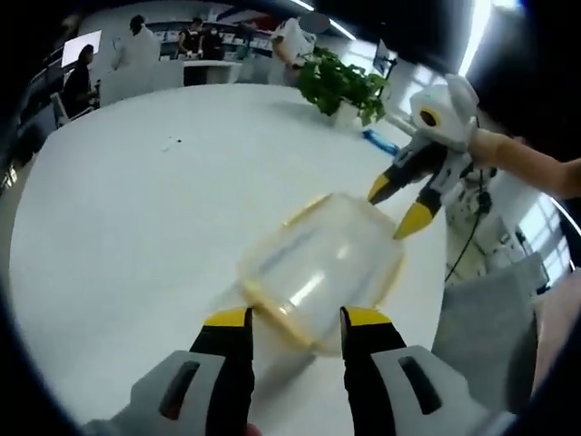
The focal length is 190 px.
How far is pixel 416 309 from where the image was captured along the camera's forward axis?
22.5cm

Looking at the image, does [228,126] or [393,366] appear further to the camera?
[228,126]

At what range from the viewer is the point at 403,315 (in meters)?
0.212

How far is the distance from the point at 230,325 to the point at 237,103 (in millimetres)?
714

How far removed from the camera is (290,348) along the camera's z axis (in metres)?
0.155

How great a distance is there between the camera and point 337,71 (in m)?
0.505

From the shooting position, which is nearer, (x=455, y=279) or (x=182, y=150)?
(x=182, y=150)

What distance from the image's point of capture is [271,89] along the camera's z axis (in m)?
0.933

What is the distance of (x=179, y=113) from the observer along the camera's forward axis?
42.3 centimetres

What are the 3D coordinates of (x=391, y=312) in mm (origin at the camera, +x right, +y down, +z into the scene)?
(127, 126, 213)

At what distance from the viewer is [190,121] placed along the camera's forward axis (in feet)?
1.314

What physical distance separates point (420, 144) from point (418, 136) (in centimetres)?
1.5

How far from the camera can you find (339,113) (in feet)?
1.983

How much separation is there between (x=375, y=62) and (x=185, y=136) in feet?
6.796

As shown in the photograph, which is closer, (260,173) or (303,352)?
(303,352)

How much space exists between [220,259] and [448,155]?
0.287 m

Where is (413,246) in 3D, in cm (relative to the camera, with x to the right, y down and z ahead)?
(22.8, 5.6, 32.4)
